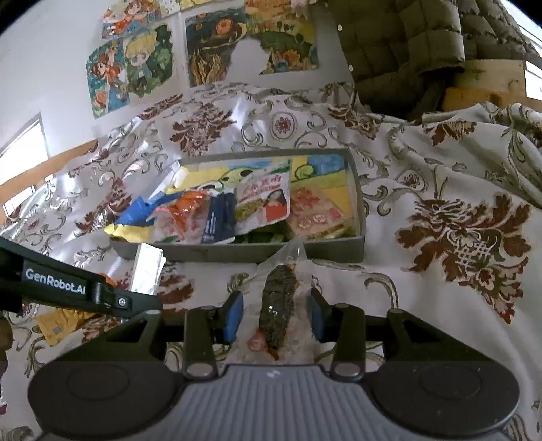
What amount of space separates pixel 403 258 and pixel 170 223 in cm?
32.2

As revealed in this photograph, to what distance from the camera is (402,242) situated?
224mm

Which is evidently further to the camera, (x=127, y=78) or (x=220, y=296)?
(x=127, y=78)

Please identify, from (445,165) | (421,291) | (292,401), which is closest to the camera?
(292,401)

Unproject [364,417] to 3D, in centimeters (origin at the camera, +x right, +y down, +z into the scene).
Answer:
(1.8, 3.6, 3.8)

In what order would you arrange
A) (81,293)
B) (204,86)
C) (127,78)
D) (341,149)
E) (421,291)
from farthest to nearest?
(127,78) → (204,86) → (341,149) → (421,291) → (81,293)

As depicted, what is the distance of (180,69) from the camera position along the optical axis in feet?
2.716

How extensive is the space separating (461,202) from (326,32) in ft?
2.988

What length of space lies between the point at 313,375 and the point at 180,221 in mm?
317

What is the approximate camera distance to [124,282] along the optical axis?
28.3 cm

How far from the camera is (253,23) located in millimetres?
730

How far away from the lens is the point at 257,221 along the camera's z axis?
0.301 m

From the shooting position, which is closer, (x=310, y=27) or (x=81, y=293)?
(x=81, y=293)

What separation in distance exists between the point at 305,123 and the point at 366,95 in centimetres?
27.1

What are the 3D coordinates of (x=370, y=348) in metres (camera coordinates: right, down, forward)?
(0.066, 0.077, 0.152)

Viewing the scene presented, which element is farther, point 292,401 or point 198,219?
point 198,219

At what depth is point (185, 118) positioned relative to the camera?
0.560 meters

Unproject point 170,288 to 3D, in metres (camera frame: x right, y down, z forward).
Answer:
(-0.121, 0.061, 0.271)

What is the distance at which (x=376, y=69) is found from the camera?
52.6 cm

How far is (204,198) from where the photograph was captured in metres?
0.368

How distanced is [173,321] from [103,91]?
4.315 feet

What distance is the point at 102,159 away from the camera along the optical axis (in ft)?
1.732

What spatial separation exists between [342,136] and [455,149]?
0.804ft
